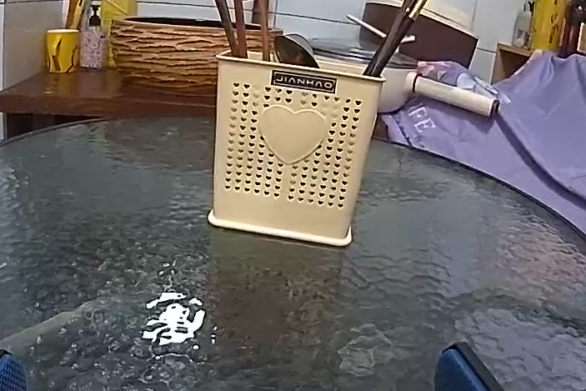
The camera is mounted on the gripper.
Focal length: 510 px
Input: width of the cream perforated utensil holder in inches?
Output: 5.1
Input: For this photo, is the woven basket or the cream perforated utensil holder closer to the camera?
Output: cream perforated utensil holder
